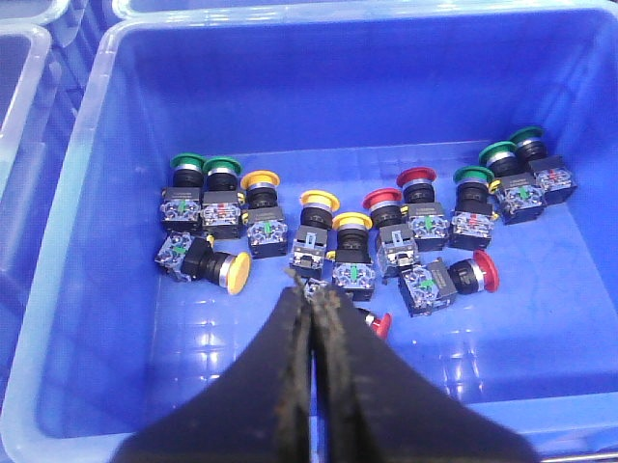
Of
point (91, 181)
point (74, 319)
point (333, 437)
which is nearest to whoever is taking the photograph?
point (333, 437)

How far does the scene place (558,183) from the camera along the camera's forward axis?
450 millimetres

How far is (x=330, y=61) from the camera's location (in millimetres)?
413

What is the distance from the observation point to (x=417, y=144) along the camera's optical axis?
1.682 feet

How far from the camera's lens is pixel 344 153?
0.51m

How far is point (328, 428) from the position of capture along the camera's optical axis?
8.2cm

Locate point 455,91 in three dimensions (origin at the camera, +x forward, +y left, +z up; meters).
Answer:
(0.454, -0.139, 0.114)

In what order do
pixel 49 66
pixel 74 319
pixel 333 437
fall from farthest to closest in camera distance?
pixel 49 66, pixel 74 319, pixel 333 437

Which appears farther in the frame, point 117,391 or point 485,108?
point 485,108

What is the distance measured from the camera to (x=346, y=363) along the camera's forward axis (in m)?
0.08

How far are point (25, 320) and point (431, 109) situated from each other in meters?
0.38

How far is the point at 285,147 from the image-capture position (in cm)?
50.2

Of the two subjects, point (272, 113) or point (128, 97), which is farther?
point (272, 113)

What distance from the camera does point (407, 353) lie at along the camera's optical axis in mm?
390

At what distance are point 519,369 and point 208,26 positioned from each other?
0.37 m

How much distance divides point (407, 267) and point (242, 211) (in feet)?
0.52

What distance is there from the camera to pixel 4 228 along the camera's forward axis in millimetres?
282

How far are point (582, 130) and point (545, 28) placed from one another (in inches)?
4.05

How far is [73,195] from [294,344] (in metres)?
0.24

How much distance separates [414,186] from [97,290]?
0.29 meters

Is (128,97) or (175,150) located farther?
(175,150)

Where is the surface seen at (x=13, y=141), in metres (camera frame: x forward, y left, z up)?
(0.311, 0.193, 0.045)

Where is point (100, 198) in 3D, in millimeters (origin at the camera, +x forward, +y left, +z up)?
(316, 139, 8)
